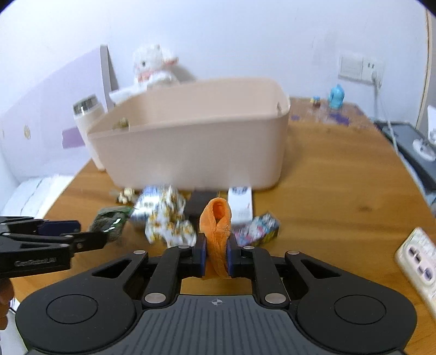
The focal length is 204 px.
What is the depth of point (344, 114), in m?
0.45
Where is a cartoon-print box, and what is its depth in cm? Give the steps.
Pixel: (257, 228)
Endpoints: (252, 219), (263, 242)
Size in pixels = sqrt((263 - 252)**2 + (242 - 219)**2) = 25 px
Real size ~ 2.8 cm
Distance from the camera = focal length * real size / size in pixels = 204 * 2.8 / 25 = 22.8 cm
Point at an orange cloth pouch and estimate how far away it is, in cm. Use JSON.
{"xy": [216, 229], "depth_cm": 12.7}
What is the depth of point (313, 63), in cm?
46.6
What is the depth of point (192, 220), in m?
0.24
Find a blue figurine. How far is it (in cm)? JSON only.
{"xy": [336, 95], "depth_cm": 44.9}
